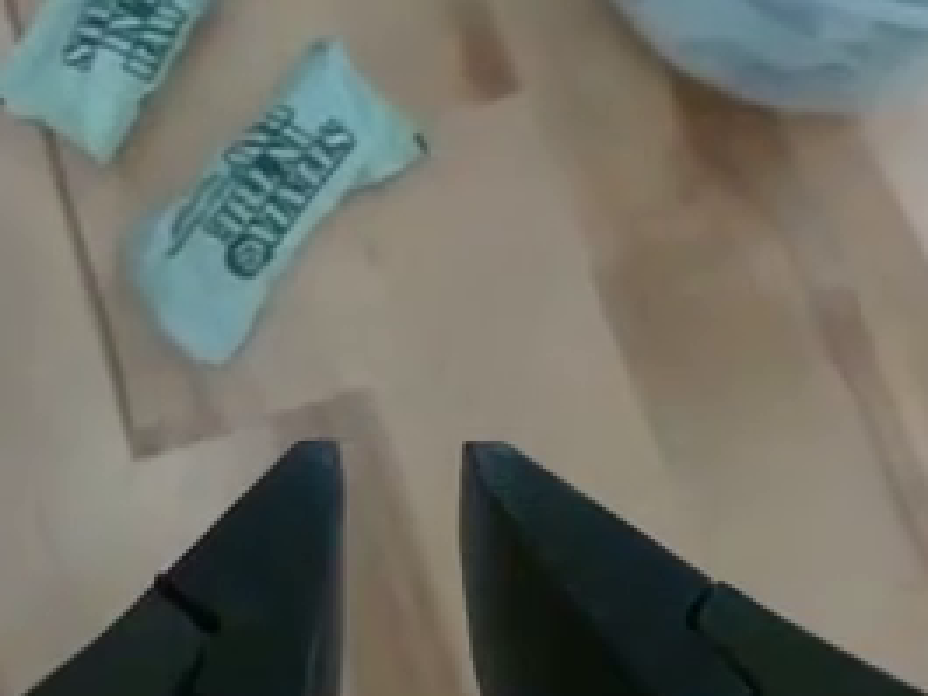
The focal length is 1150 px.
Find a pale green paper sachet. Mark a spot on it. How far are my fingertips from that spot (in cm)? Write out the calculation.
Where the fingertips would meet: at (427, 502), depth ~ 10.9 cm
Pale green paper sachet: at (334, 141), depth ~ 20.3 cm
Forward = object depth - fingertip depth = 20.3 - 10.9 = 9.4 cm
Right of the fingertips ~ -0.7 cm
Down from the fingertips ~ -4.8 cm
Distance = sqrt(forward**2 + right**2 + down**2) = sqrt(9.4**2 + (-0.7)**2 + (-4.8)**2) = 10.6 cm
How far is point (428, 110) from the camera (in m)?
0.21
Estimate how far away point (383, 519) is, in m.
0.20
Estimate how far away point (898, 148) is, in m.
0.21
